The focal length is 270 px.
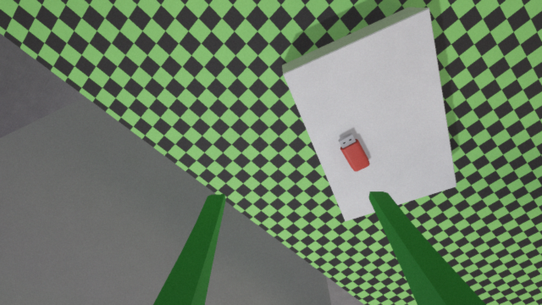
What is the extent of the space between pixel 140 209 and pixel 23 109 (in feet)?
3.766

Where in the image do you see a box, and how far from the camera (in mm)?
(378, 110), 248 mm

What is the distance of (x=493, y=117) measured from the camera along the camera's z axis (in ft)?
0.955

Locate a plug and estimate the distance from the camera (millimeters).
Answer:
(353, 152), 259 millimeters

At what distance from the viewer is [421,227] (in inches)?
14.47

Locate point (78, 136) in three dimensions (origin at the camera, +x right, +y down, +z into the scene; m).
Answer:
(-0.452, -0.037, 0.635)

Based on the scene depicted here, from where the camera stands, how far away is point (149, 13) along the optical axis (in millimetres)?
247

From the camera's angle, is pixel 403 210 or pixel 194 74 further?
pixel 403 210

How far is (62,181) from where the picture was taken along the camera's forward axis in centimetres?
53.9

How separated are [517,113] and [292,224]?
0.283 m

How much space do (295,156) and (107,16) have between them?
23.2cm

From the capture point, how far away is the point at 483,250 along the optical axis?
387 millimetres

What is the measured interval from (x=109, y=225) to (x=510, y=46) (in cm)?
67.9

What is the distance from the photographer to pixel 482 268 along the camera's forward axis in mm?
405

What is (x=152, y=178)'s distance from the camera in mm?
723

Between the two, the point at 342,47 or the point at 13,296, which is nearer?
the point at 342,47

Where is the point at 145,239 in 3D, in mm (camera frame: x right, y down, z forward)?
(-275, 190, 593)

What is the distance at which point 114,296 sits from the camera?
1.565 feet

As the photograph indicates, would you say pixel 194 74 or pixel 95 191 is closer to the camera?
pixel 194 74
